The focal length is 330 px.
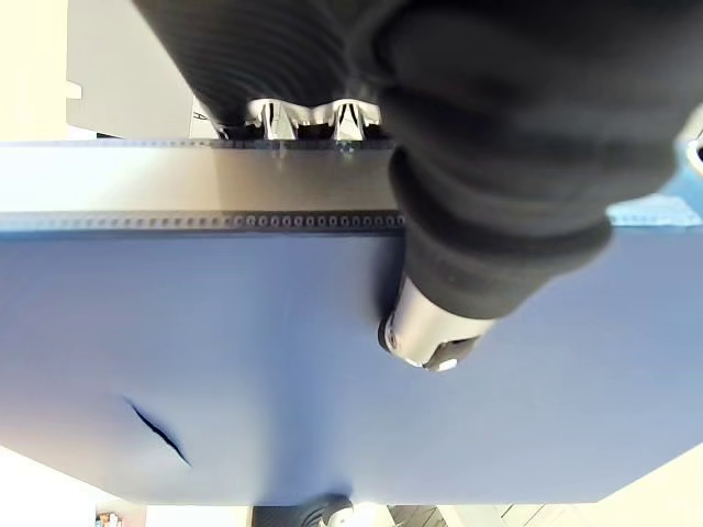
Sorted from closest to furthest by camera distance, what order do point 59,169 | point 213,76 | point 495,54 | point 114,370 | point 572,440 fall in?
1. point 495,54
2. point 213,76
3. point 59,169
4. point 114,370
5. point 572,440

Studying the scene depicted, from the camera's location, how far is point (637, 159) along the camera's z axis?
4.6cm

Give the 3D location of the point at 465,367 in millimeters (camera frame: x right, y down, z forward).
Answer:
(36, 33, 115)

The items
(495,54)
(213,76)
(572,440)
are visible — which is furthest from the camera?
(572,440)

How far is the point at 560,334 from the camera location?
0.103 meters

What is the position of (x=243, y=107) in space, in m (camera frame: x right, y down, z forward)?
(-0.030, -0.042, 0.085)

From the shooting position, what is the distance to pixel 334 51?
0.200 ft

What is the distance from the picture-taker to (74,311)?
9.4 cm

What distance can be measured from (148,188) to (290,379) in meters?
0.075

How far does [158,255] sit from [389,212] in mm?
55

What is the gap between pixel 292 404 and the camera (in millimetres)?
134

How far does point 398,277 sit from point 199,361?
75 mm

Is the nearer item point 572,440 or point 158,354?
point 158,354

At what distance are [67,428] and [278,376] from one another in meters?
0.113

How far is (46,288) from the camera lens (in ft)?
0.288

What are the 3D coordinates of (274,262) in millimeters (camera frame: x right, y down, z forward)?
(-21, -2, 80)

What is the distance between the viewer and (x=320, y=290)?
87 mm

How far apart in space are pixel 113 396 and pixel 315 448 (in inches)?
3.65

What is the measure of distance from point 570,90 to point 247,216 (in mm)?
64

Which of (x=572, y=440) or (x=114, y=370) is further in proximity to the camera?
(x=572, y=440)

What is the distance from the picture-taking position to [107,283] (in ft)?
0.283

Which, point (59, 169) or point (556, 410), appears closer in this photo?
point (59, 169)

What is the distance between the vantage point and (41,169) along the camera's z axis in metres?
0.094
